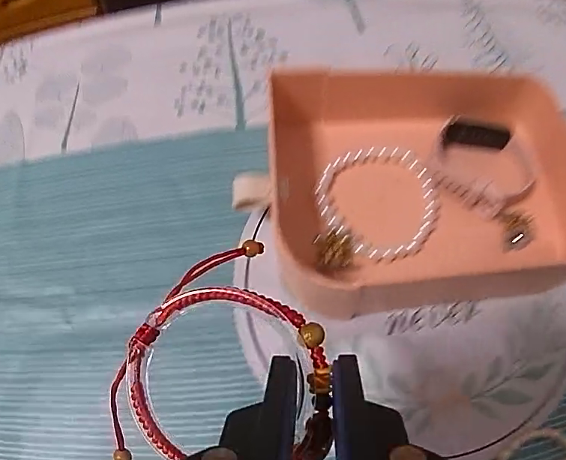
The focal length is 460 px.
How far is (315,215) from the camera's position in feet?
0.832

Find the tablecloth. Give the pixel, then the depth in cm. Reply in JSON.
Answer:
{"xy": [43, 251], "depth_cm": 25.8}

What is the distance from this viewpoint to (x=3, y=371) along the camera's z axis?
224 millimetres

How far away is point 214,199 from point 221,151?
0.034 m

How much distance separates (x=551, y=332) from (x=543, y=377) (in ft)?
0.088

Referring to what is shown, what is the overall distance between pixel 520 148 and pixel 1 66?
1.415 ft

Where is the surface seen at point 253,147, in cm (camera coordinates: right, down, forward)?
(-1.8, -5.1, 28.4)

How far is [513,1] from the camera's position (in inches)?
14.17

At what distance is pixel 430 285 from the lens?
0.656ft

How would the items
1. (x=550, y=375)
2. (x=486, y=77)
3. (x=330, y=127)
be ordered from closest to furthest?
(x=550, y=375)
(x=486, y=77)
(x=330, y=127)

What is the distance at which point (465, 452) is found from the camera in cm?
19.6

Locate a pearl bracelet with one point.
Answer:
(375, 202)

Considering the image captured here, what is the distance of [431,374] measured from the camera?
0.707ft

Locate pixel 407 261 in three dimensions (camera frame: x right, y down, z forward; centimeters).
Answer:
(6.7, 1.7, 24.3)

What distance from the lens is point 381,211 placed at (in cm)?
25.7

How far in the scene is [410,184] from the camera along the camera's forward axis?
0.265m

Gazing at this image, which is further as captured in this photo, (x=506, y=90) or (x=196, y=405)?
(x=506, y=90)

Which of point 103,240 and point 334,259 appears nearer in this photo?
point 334,259

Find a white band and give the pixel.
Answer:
(486, 162)

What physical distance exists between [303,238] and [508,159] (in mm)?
147

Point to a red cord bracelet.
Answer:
[208, 326]
